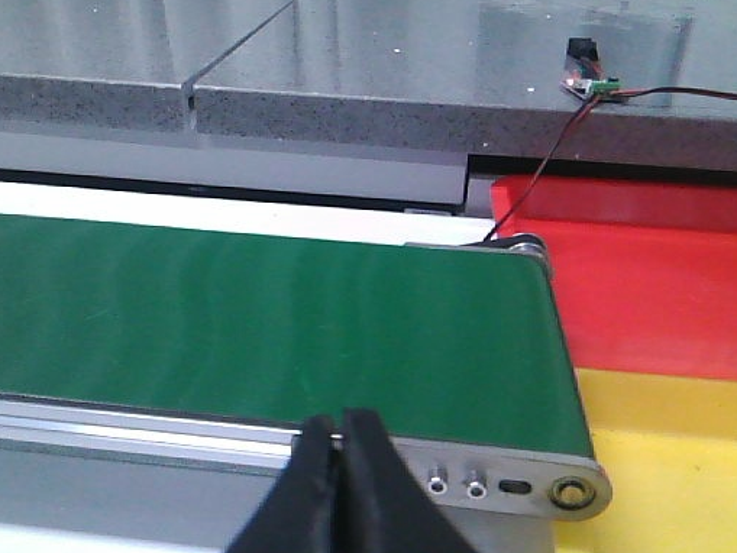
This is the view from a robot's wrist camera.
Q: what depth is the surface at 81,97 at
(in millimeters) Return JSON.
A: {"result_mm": 559}
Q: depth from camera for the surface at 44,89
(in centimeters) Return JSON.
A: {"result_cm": 55.7}
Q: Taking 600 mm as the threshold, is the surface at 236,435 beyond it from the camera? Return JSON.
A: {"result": false}
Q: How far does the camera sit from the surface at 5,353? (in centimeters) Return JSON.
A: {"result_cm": 29.2}
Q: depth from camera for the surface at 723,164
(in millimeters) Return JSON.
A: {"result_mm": 541}
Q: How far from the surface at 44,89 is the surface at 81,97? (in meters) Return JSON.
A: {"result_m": 0.030}
